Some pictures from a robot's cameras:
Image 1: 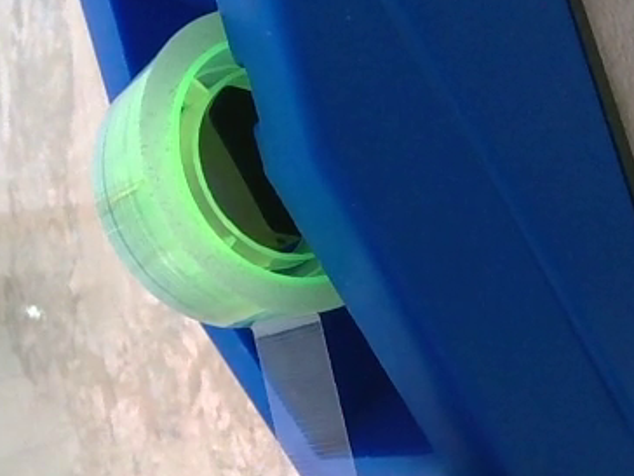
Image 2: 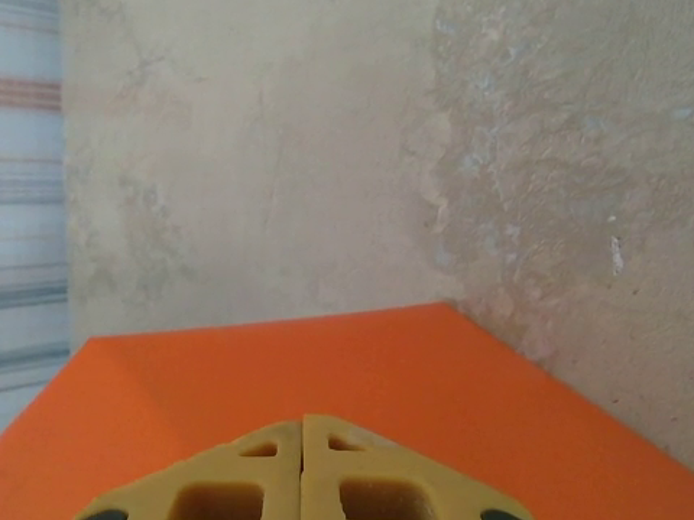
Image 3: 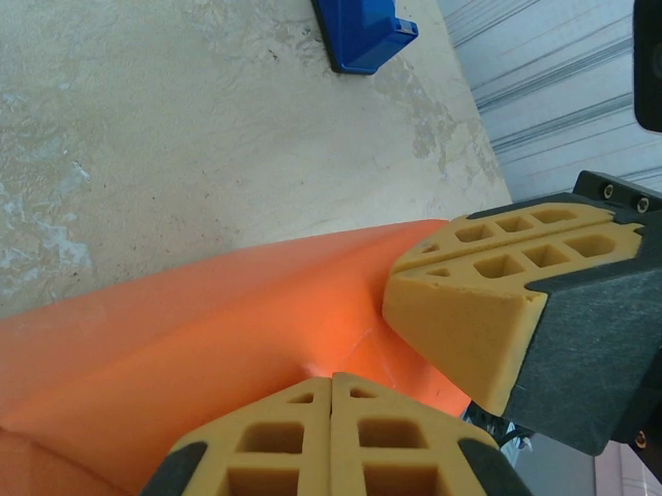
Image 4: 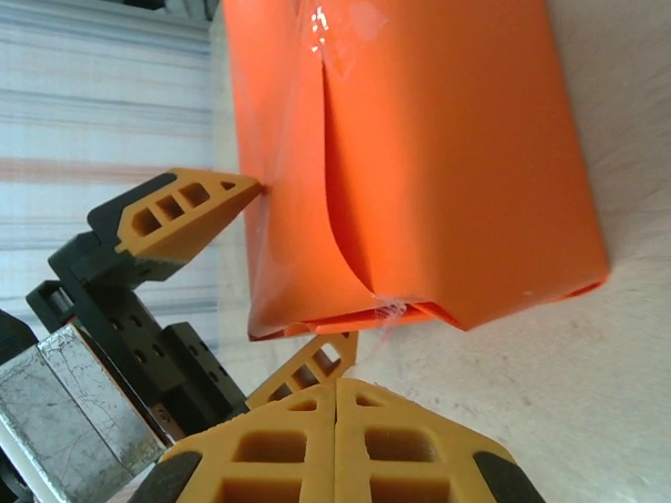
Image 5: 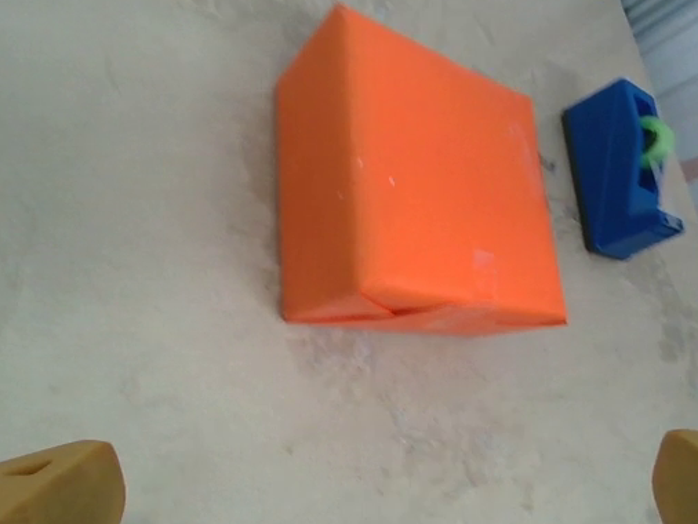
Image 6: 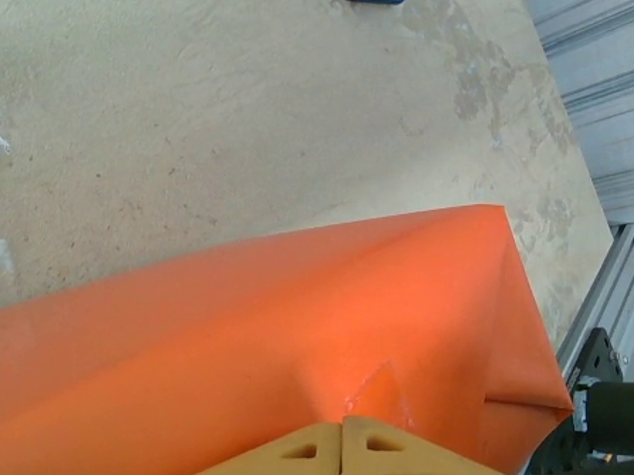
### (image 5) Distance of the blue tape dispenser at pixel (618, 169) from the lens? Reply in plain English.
The depth of the blue tape dispenser at pixel (618, 169) is 0.463 m.

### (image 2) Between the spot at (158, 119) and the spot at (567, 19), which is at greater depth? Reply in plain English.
Checking the spot at (158, 119) against the spot at (567, 19), the farther from the camera turns out to be the spot at (158, 119).

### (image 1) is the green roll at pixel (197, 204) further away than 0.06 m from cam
Yes.

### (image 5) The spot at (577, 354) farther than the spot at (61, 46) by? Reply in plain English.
The additional distance from the camera to the spot at (577, 354), beyond the spot at (61, 46), is 0.163 m.

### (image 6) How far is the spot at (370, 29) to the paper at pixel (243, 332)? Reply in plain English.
A straight line from the spot at (370, 29) to the paper at pixel (243, 332) would be 0.342 m long.

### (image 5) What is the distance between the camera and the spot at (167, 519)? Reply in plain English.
By my estimate, the spot at (167, 519) is 0.225 m from the camera.

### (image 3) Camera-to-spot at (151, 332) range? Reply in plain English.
Looking through the camera, the spot at (151, 332) is about 0.083 m away.

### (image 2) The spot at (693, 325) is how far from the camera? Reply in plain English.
The camera is separated from the spot at (693, 325) by 0.178 m.

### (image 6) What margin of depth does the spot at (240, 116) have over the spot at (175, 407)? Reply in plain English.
Depth-wise, the spot at (240, 116) exceeds the spot at (175, 407) by 0.219 m.

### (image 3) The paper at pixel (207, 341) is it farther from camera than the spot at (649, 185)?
No.

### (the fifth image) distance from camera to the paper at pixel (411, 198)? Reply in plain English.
Along the camera's viewing axis, the paper at pixel (411, 198) is 0.255 m out.

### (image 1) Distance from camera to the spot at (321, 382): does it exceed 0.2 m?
No.

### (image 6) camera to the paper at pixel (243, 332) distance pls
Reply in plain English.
The range from the camera to the paper at pixel (243, 332) is 0.090 m.

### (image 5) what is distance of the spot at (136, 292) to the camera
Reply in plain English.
From the lens, the spot at (136, 292) is about 0.246 m away.

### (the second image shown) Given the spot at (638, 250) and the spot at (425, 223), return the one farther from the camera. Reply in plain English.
Between the spot at (425, 223) and the spot at (638, 250), the one that lies farther from the camera is the spot at (425, 223).

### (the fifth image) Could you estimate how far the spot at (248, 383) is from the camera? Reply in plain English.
In camera coordinates, the spot at (248, 383) has a depth of 0.262 m.

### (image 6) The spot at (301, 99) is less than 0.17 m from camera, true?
No.

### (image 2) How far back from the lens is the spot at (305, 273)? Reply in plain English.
The distance from the camera to the spot at (305, 273) comes out to 0.307 m.

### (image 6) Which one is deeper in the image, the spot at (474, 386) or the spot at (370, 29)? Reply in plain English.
When the spot at (370, 29) and the spot at (474, 386) are compared by camera distance, the farther is the spot at (370, 29).

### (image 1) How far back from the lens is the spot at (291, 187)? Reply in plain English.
In camera coordinates, the spot at (291, 187) has a depth of 0.088 m.

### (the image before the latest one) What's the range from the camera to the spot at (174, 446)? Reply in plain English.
From where the picture was taken, the spot at (174, 446) is about 0.235 m away.

